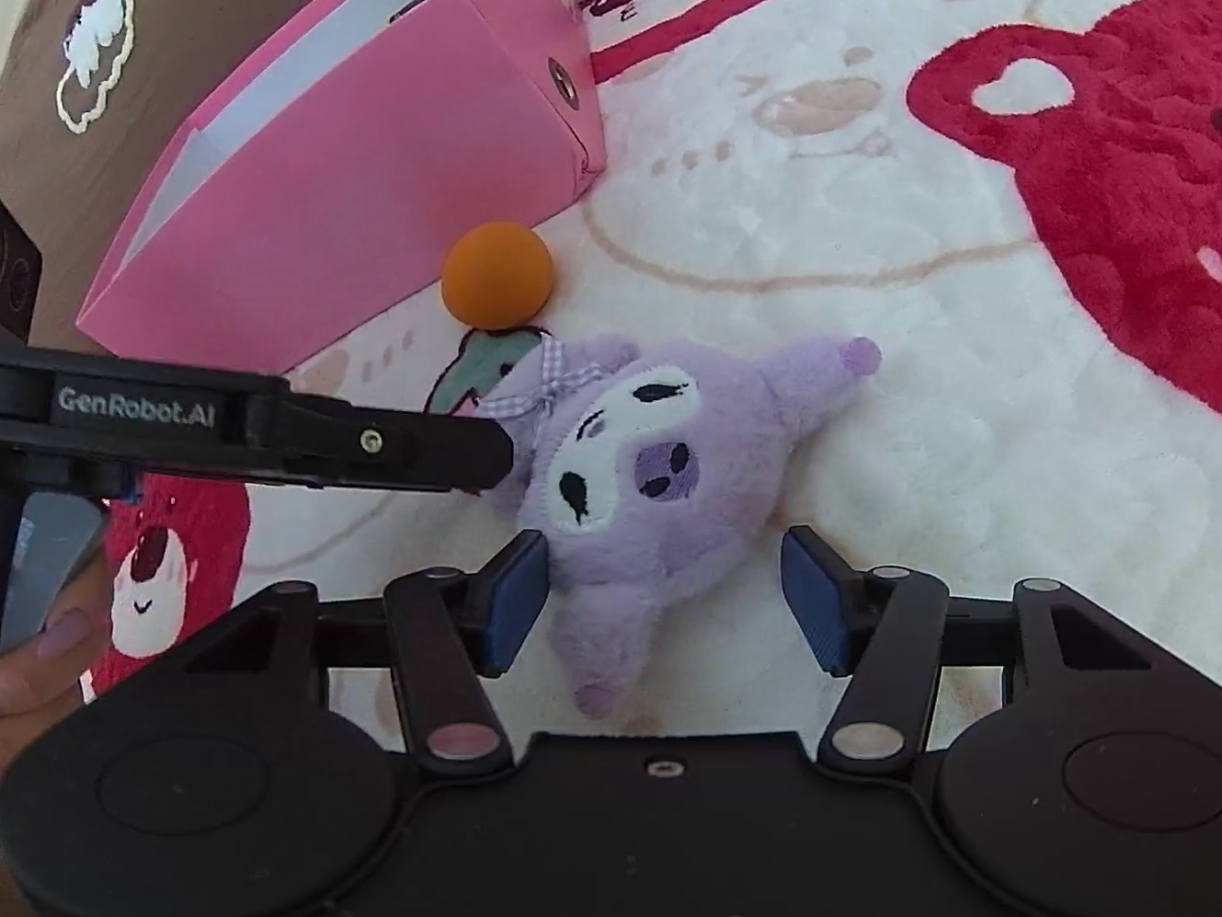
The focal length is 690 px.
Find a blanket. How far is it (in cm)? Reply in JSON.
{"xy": [989, 123], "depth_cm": 19.4}
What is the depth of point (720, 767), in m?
0.054
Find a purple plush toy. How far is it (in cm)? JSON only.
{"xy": [652, 460], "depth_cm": 13.0}
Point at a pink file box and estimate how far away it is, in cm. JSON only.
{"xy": [428, 103], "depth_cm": 22.5}
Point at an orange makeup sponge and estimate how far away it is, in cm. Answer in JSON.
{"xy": [498, 273], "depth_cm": 23.4}
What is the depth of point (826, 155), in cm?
22.2
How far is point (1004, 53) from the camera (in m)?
0.206
